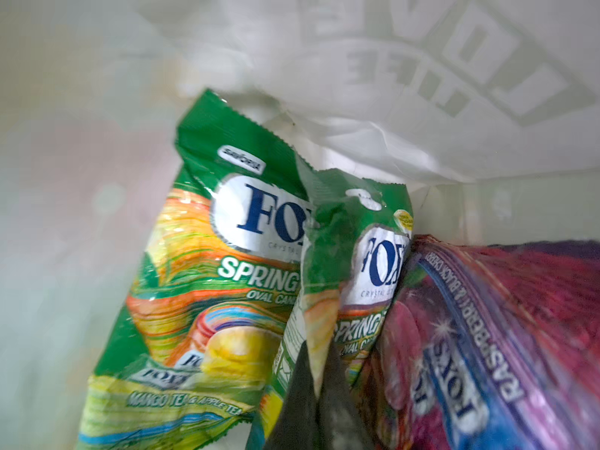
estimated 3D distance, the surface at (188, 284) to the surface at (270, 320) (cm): 3.7
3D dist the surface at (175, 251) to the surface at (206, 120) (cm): 4.5
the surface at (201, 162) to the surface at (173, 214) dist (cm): 2.0
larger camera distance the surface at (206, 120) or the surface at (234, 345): surface at (234, 345)
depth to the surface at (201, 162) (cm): 9.0
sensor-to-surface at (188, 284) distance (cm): 10.0
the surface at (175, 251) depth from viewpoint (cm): 9.6
